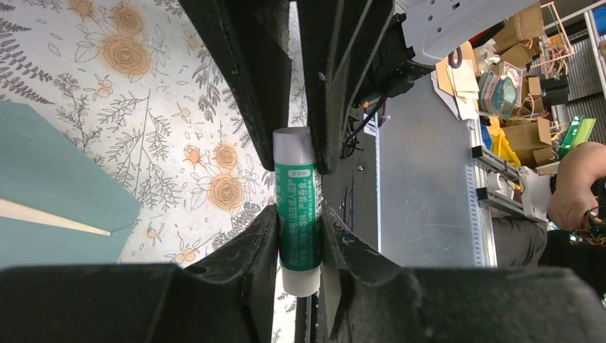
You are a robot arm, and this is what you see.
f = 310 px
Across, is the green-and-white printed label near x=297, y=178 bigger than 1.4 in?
no
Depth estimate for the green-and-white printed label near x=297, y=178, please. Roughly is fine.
12 cm
